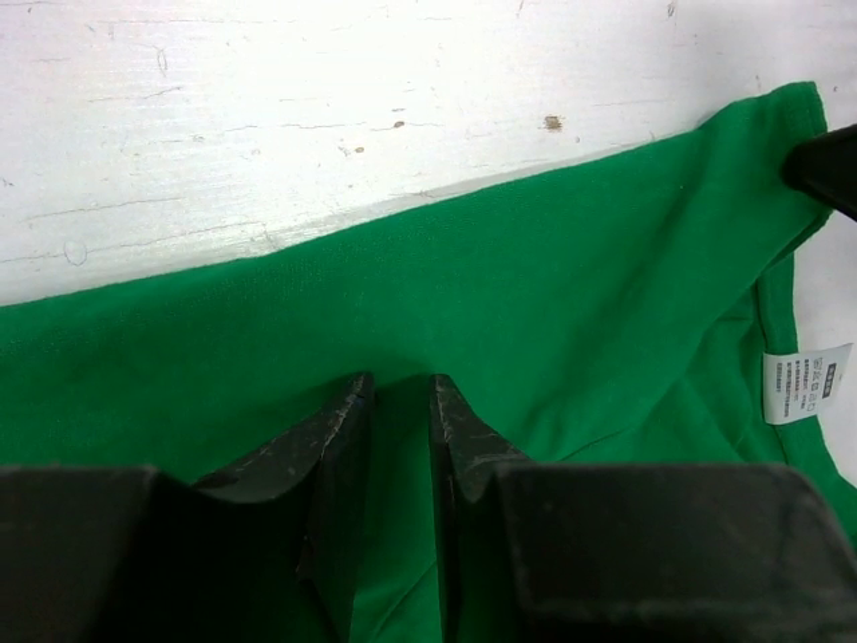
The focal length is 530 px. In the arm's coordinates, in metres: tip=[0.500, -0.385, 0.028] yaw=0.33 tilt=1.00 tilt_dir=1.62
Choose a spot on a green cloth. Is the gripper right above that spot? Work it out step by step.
Green cloth: at (603, 302)
Where the gripper would land: (394, 384)
Error right in the image ≈ 0.074 m
Error up in the image ≈ 0.027 m
Image right, in the arm's axes = (cos(yaw), sin(yaw)) = (cos(0.33), sin(0.33)) = (0.946, 0.324)
Image up, in the arm's axes = (-sin(yaw), cos(yaw)) = (-0.324, 0.946)
Move = error right · image right + error up · image up = 0.074 · (0.946, 0.324) + 0.027 · (-0.324, 0.946) = (0.061, 0.050) m
Target = tip + move = (0.500, -0.385) + (0.061, 0.050) = (0.561, -0.335) m
Length of the move = √(0.061² + 0.050²) = 0.079 m
Lined up (within 0.02 m)? 0.079 ≥ 0.02, so no
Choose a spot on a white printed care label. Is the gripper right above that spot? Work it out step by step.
White printed care label: at (801, 381)
Where the gripper would land: (394, 384)
Error right in the image ≈ 0.164 m
Error up in the image ≈ -0.001 m
Image right, in the arm's axes = (cos(yaw), sin(yaw)) = (cos(0.33), sin(0.33)) = (0.946, 0.324)
Image up, in the arm's axes = (-sin(yaw), cos(yaw)) = (-0.324, 0.946)
Move = error right · image right + error up · image up = 0.164 · (0.946, 0.324) + (-0.001) · (-0.324, 0.946) = (0.155, 0.052) m
Target = tip + move = (0.500, -0.385) + (0.155, 0.052) = (0.655, -0.333) m
Length of the move = √(0.155² + 0.052²) = 0.163 m
Lined up (within 0.02 m)? 0.163 ≥ 0.02, so no
